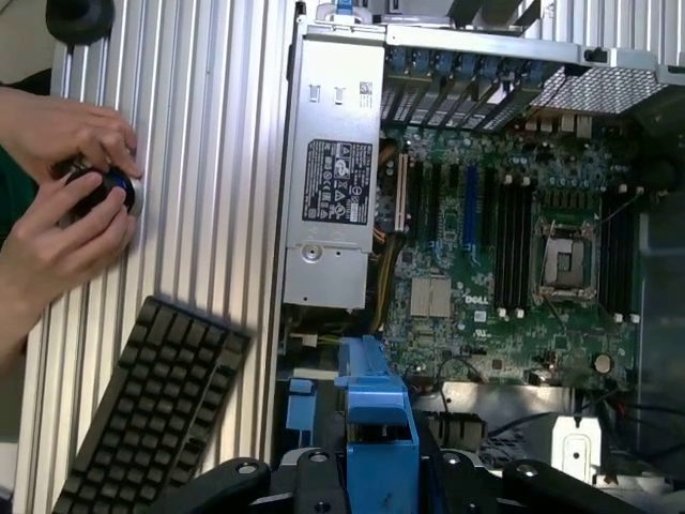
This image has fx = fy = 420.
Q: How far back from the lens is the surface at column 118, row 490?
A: Approximately 432 mm
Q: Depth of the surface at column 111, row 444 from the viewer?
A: Approximately 434 mm
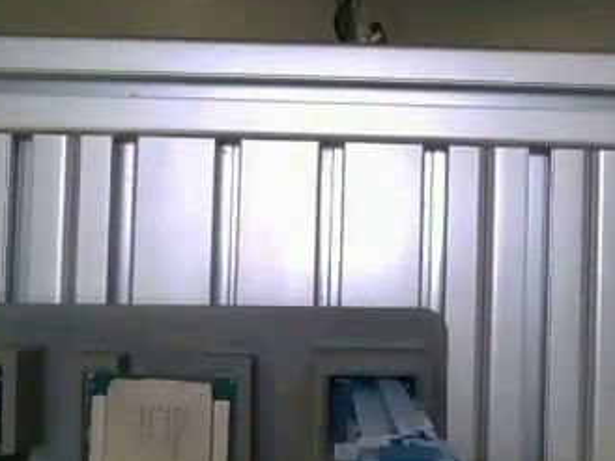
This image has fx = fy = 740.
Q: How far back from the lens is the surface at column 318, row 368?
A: Approximately 239 mm
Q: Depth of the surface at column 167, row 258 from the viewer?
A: Approximately 284 mm
